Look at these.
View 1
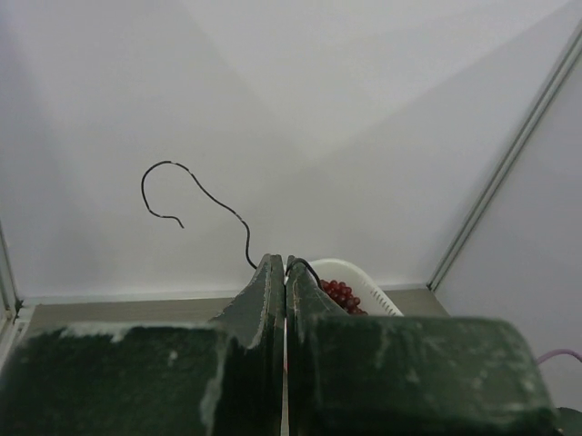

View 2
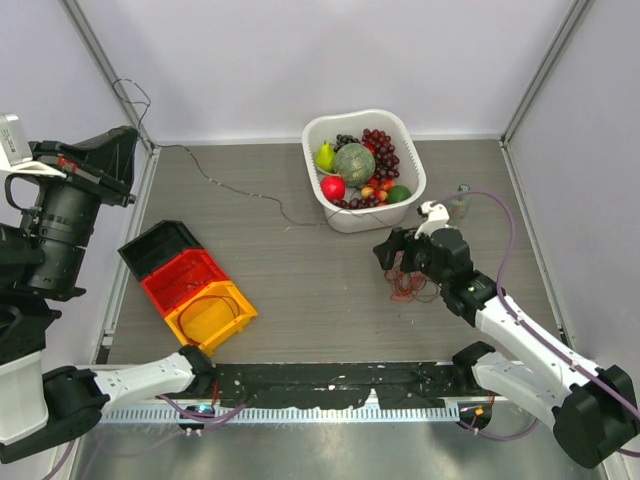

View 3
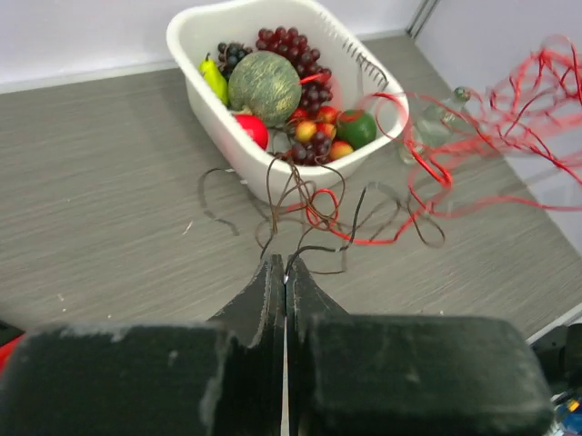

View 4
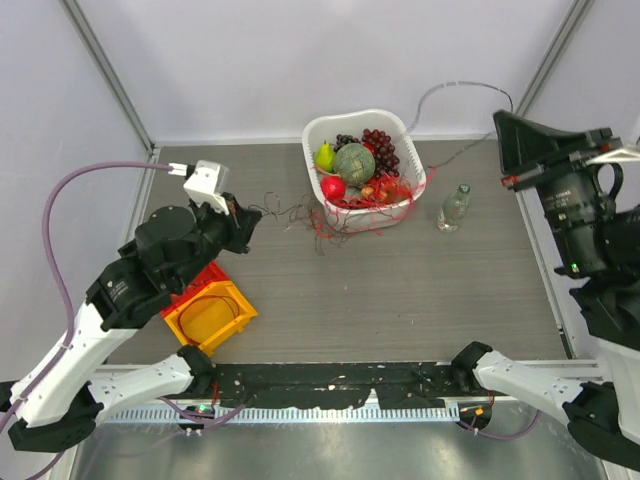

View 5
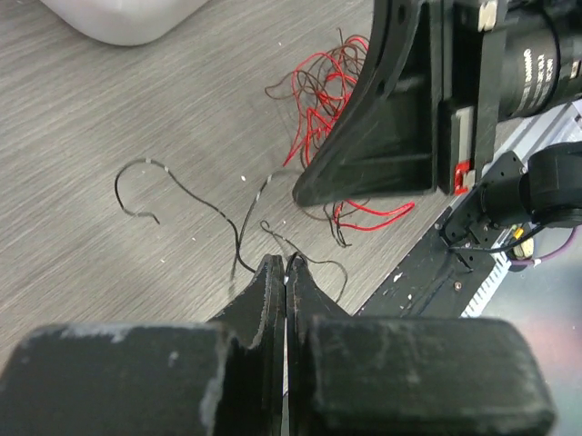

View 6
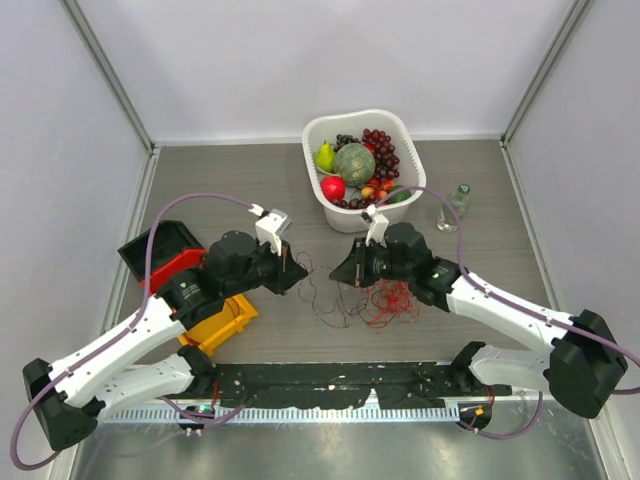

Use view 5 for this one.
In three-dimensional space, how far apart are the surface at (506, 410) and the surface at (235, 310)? 6.6cm
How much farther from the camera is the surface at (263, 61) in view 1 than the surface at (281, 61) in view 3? 9.4cm
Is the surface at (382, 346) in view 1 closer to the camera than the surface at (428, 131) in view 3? yes
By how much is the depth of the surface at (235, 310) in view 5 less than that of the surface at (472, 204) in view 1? 96.1cm
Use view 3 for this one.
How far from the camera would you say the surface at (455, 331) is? 3.4cm
